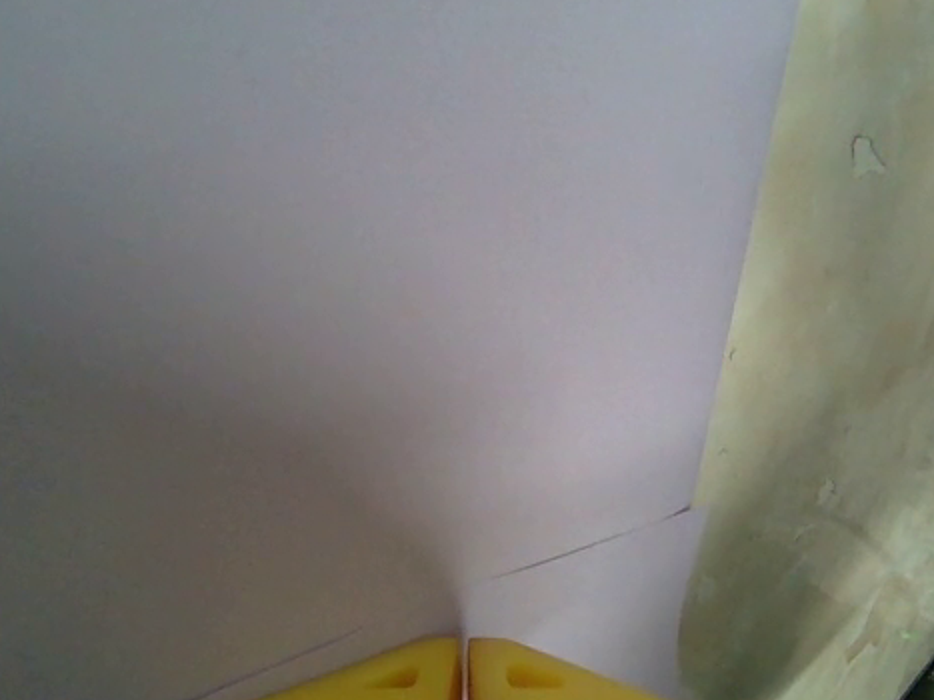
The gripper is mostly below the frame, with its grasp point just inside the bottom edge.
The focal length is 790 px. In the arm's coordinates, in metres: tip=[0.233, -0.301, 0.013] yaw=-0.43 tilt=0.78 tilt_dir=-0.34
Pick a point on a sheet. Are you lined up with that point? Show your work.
Sheet: at (327, 263)
Going straight down, the gripper lands at: (452, 670)
Gap right in the picture ≈ -0.015 m
Gap up in the picture ≈ 0.052 m
Picture right, in the arm's axes = (cos(yaw), sin(yaw)) = (cos(-0.43), sin(-0.43)) = (0.909, -0.417)
Picture up, in the arm's axes = (-sin(yaw), cos(yaw)) = (0.417, 0.909)
Move = gap right · picture right + gap up · picture up = -0.015 · (0.909, -0.417) + 0.052 · (0.417, 0.909) = (0.008, 0.054) m
Target = tip + move = (0.233, -0.301) + (0.008, 0.054) = (0.241, -0.247) m
Distance to move = √(0.008² + 0.054²) = 0.055 m
Lined up (within 0.02 m)? 0.055 ≥ 0.02, so no
